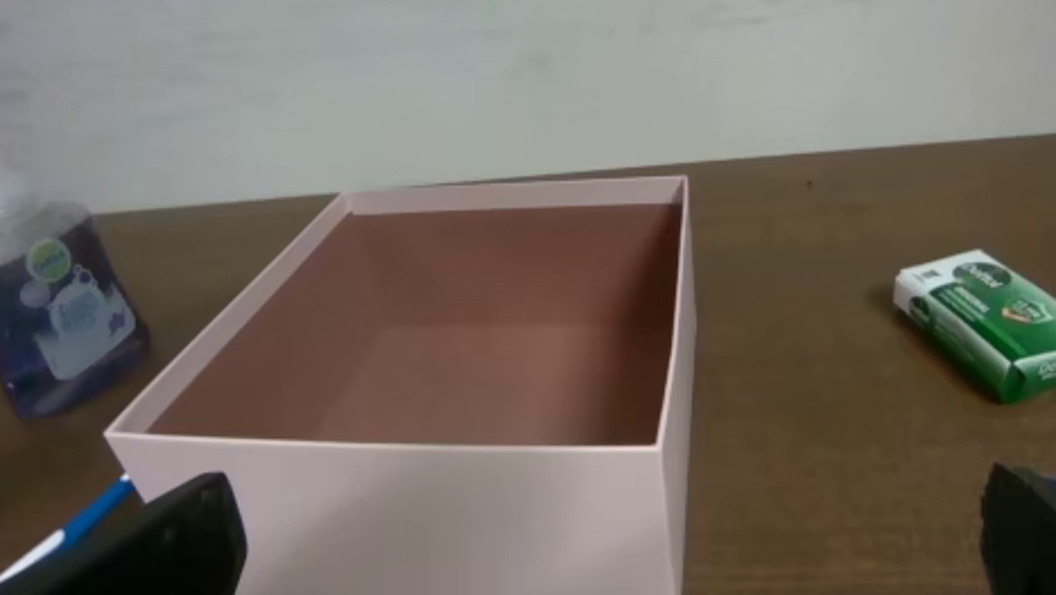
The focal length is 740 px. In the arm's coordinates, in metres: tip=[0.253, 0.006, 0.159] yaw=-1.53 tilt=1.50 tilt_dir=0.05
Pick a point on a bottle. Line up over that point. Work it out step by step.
Bottle: at (19, 268)
Spot straight below the gripper: below the picture
Gap right in the picture: about -0.322 m
Gap up in the picture: about 0.268 m
Picture right, in the arm's axes = (cos(yaw), sin(yaw)) = (cos(-1.53), sin(-1.53)) = (0.041, -0.999)
Picture up, in the arm's axes = (-sin(yaw), cos(yaw)) = (0.999, 0.041)
Move = gap right * picture right + gap up * picture up = -0.322 * (0.041, -0.999) + 0.268 * (0.999, 0.041) = (0.255, 0.333) m
New position = tip + move = (0.253, 0.006) + (0.255, 0.333) = (0.508, 0.339) m
Length of the move = sqrt(0.255^2 + 0.333^2) = 0.419 m
Lined up to begin with (within 0.02 m)? 0.419 >= 0.02, so no
